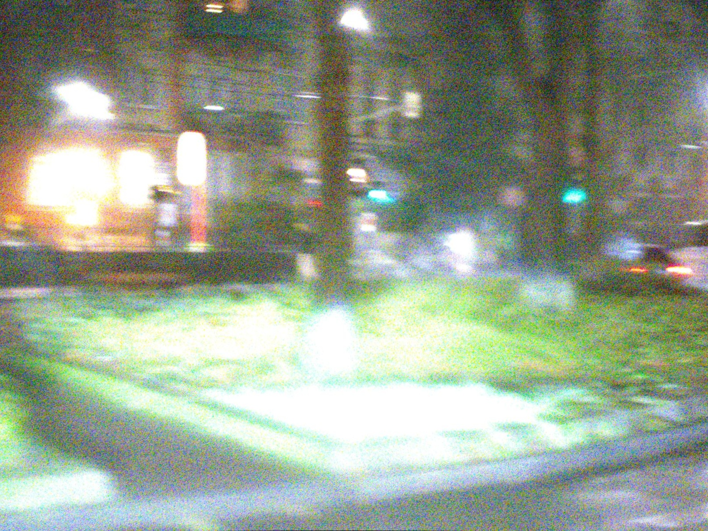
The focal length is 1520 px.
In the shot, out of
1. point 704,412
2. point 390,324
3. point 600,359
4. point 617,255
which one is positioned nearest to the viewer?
point 704,412

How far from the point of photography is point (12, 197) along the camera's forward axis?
60.1m

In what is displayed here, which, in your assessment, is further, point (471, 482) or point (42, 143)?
point (42, 143)

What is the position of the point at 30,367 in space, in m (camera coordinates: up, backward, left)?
(-0.96, -14.23, 3.04)

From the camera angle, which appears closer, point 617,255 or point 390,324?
point 390,324

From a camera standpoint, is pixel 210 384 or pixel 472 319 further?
pixel 472 319

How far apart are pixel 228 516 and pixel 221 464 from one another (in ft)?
6.29

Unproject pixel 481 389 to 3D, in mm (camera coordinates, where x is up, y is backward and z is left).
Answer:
(-1049, -12919, -1085)

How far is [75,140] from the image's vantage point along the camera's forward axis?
195ft

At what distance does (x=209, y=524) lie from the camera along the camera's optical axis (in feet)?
26.4

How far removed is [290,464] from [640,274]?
17.8 metres

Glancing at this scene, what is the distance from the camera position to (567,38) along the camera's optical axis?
17894 millimetres

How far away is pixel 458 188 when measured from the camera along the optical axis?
6942 cm

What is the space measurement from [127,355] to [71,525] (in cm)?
573

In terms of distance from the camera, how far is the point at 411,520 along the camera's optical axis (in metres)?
8.66

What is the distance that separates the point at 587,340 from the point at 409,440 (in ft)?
18.8

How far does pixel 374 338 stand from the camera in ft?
45.5

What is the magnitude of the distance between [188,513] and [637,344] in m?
8.31

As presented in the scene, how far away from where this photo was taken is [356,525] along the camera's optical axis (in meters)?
8.52

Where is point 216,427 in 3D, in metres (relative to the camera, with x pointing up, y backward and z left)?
(-1.12, -10.56, 0.96)

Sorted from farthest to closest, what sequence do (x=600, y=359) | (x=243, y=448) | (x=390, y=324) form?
1. (x=390, y=324)
2. (x=600, y=359)
3. (x=243, y=448)

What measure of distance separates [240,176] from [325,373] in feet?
174

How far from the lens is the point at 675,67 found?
2255cm
